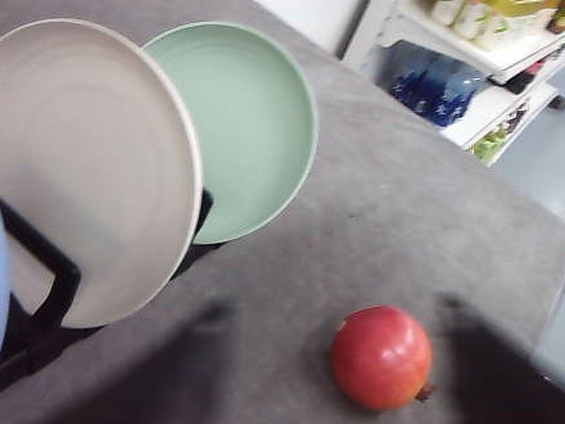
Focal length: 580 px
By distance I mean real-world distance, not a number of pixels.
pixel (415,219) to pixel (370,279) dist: 16.0 cm
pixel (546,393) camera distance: 8.5 cm
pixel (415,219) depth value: 74.1 cm
